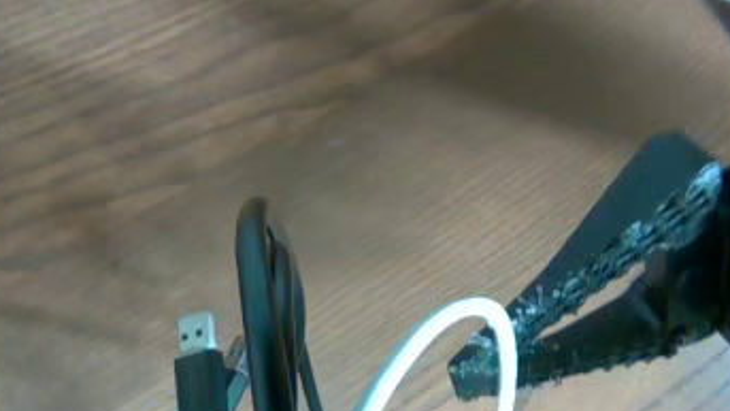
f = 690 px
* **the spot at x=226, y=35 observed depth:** 39.2 cm
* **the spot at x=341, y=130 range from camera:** 40.0 cm
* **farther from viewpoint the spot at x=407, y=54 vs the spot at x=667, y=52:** the spot at x=667, y=52
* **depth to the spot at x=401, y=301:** 38.1 cm
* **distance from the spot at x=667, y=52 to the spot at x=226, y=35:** 31.0 cm
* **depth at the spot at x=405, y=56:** 43.2 cm
